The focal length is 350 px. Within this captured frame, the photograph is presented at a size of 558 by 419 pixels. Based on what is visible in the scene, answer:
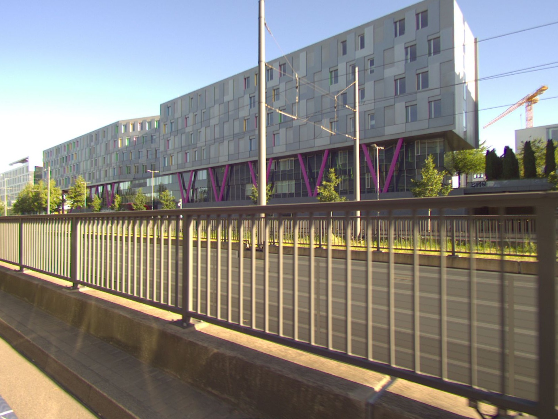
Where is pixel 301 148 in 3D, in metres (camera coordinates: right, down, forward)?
(3.43, -9.30, 54.97)

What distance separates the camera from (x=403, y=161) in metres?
47.7

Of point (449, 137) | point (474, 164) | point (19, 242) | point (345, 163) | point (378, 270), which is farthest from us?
point (474, 164)

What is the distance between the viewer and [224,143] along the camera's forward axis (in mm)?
65854

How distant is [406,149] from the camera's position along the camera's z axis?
4745 centimetres

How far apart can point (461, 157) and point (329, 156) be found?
2429 centimetres

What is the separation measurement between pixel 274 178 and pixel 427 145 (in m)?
23.8

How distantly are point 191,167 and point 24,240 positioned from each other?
68142 millimetres

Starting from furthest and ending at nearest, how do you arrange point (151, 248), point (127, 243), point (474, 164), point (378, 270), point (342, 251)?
1. point (474, 164)
2. point (127, 243)
3. point (151, 248)
4. point (342, 251)
5. point (378, 270)

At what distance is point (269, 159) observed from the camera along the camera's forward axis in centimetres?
5900

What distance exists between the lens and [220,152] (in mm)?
66657

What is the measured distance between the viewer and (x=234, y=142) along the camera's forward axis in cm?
6417

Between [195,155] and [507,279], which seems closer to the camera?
[507,279]

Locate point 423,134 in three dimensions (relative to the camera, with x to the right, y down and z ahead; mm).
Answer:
(17784, -8974, 44424)

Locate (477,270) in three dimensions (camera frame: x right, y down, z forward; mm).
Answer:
(4658, 1402, 8555)

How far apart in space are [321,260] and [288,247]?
1.33 m

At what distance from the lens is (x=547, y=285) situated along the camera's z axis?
308 inches

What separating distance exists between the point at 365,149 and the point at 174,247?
3855cm

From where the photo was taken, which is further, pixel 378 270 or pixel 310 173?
pixel 310 173

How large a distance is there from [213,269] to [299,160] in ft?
141

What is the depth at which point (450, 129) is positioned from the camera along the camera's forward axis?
42363 mm

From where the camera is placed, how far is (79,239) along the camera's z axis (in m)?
4.29

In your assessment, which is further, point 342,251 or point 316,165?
point 316,165
